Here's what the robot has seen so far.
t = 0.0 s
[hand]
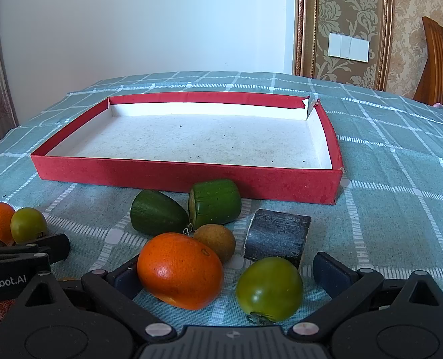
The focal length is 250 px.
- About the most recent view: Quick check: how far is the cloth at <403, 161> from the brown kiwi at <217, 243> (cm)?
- 26.6 centimeters.
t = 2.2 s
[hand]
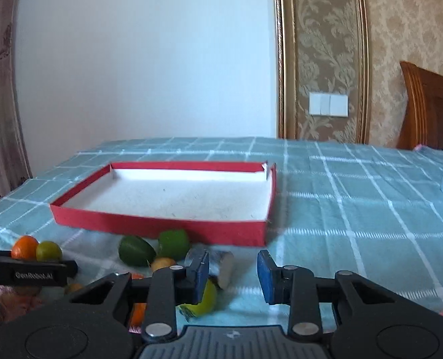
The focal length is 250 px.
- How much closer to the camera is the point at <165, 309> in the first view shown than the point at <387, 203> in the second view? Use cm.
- 21.3 centimeters.
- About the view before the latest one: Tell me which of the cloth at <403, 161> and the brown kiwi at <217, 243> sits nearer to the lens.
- The brown kiwi.
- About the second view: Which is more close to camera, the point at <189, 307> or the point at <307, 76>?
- The point at <189, 307>.
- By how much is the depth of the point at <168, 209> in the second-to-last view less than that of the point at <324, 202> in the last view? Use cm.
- 19.0 centimeters.
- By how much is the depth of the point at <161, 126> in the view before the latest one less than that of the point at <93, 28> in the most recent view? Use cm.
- 50.2 centimeters.
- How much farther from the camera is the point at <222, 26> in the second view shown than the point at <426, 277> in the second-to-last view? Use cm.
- 80.1 centimeters.
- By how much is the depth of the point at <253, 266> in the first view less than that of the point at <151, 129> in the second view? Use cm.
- 88.9 centimeters.
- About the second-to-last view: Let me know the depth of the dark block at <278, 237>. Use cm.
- 13.2 centimeters.
